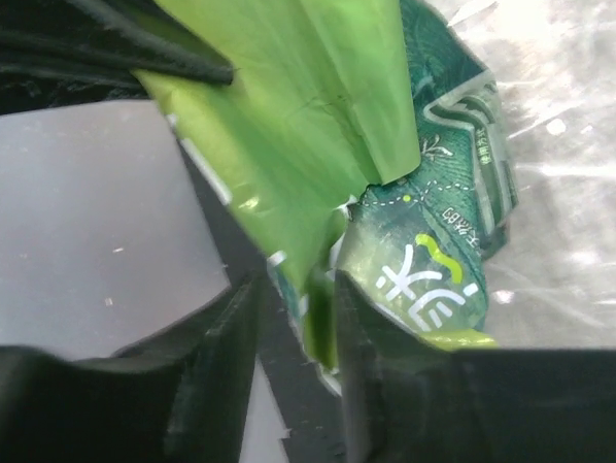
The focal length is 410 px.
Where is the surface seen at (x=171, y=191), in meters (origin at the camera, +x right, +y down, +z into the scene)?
(-0.115, -0.034, 0.342)

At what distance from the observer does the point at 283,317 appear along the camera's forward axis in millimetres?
312

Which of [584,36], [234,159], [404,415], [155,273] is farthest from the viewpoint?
[155,273]

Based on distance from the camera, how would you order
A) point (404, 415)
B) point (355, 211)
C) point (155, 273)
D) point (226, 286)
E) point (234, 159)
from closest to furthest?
1. point (404, 415)
2. point (234, 159)
3. point (355, 211)
4. point (226, 286)
5. point (155, 273)

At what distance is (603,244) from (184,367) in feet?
0.828

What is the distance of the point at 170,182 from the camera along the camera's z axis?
0.341m

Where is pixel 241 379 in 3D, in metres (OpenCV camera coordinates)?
(-0.016, 0.035, 0.097)

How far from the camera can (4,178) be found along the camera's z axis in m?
0.428

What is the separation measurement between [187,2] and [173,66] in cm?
2.9

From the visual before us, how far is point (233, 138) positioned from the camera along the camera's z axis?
0.389 ft

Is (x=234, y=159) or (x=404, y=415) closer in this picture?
(x=404, y=415)

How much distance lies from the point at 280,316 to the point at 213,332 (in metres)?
0.230

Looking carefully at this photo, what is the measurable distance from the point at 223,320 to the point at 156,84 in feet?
0.222

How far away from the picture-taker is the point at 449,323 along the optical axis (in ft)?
0.480

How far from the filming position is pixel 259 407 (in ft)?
1.093

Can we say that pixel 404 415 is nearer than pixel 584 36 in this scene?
Yes

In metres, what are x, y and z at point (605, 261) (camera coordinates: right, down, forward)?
(0.172, 0.017, 0.230)

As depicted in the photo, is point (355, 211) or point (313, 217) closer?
point (313, 217)

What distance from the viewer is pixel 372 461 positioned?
6.2 cm

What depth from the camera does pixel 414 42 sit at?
164 millimetres

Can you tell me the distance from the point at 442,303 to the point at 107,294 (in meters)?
0.341

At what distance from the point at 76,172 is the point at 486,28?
36.4cm

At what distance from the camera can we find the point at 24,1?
8.0cm
